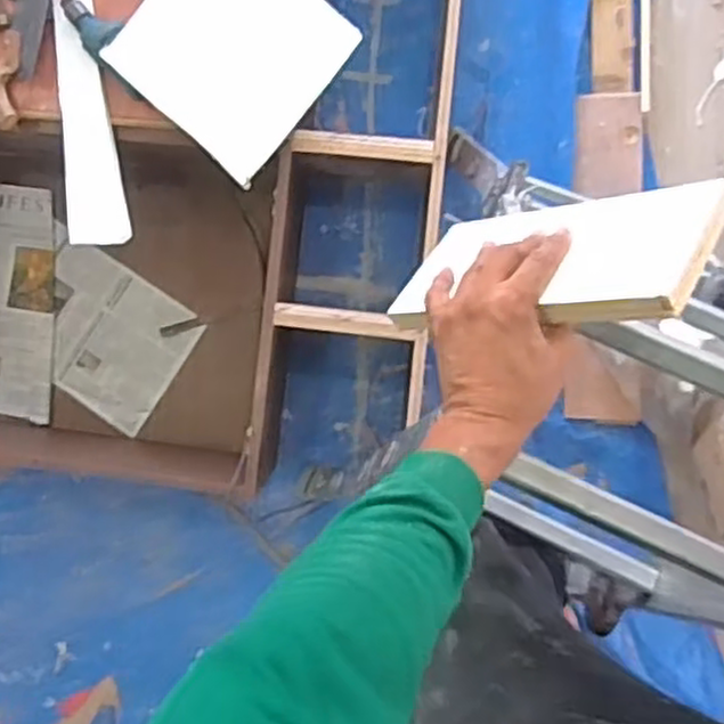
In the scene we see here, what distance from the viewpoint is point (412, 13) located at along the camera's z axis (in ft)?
5.676

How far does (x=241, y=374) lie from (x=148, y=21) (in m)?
0.767

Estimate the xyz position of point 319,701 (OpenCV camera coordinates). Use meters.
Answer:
(-0.022, 0.158, 0.407)

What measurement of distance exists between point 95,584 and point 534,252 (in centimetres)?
159.8

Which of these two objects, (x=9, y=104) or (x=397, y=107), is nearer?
(x=9, y=104)

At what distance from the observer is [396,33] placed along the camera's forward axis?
5.698 feet

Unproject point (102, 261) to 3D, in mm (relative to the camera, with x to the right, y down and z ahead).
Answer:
(-589, -226, 1776)

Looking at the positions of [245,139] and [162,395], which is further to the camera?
[162,395]

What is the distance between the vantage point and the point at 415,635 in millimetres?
470

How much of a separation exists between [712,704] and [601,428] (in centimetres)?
57.4

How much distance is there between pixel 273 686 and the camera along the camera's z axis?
39.1 centimetres

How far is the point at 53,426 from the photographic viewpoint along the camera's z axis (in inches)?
71.74

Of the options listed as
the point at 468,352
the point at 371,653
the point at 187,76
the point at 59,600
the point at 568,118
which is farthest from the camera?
the point at 59,600

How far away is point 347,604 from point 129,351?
1450 mm

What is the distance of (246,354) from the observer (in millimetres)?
1775

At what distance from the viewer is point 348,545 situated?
1.540 ft

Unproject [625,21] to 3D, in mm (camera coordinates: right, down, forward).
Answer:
(550, -718, 1694)

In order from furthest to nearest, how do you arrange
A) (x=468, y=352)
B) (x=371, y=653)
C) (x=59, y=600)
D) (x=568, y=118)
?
(x=59, y=600)
(x=568, y=118)
(x=468, y=352)
(x=371, y=653)

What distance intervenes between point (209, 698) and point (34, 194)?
5.246ft

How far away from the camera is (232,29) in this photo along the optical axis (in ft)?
4.572

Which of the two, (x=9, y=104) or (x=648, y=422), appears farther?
(x=648, y=422)

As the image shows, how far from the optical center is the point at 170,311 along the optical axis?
5.833 feet

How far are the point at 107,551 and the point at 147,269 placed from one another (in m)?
0.653
